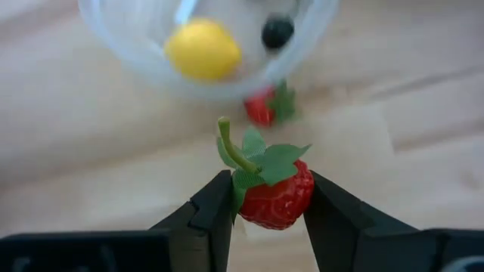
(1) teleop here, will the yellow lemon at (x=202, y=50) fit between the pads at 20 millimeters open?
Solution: no
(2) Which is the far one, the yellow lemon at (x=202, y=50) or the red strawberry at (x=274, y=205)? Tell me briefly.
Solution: The more distant is the yellow lemon.
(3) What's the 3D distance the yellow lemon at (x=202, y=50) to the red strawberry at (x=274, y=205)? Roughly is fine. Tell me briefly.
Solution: Roughly 131 millimeters.
